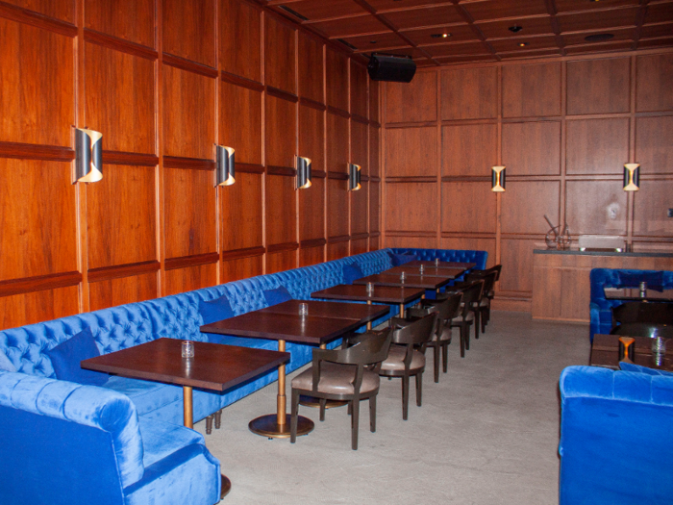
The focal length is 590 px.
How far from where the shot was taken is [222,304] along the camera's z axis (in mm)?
5164

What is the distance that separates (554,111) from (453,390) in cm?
572

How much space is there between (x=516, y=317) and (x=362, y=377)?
18.1ft

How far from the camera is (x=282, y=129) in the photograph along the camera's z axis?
6.84 m

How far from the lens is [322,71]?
781cm

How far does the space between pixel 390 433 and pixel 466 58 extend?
6.77 metres

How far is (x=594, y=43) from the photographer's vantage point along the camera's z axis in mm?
8336

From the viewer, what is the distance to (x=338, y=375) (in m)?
4.06

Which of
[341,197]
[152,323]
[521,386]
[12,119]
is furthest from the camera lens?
[341,197]

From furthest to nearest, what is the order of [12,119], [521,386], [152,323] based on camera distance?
[521,386] > [152,323] > [12,119]

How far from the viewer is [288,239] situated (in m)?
7.10

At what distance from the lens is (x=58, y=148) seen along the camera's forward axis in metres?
4.04

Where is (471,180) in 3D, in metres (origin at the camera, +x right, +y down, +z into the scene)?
(2.24, -1.19, 9.73)

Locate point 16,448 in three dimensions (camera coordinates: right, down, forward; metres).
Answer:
(-1.44, 0.89, 2.65)

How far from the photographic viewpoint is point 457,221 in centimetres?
987

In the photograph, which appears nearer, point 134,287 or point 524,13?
point 134,287

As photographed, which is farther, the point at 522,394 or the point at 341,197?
the point at 341,197

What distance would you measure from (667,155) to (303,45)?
5617 millimetres

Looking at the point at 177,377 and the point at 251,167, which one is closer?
the point at 177,377

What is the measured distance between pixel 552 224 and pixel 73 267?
7.39 meters

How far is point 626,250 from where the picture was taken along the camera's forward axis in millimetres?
8883

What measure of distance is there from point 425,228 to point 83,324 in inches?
274

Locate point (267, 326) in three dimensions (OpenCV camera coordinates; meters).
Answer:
(-0.50, 0.53, 4.24)
